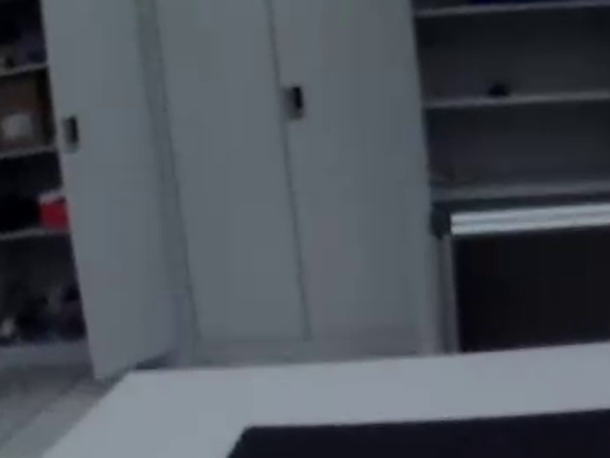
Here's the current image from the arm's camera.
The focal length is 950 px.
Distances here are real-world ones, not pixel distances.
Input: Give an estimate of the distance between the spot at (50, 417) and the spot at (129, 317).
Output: 51 cm
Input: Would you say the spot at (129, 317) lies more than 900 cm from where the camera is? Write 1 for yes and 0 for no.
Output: 0
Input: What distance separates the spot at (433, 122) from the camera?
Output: 380 cm
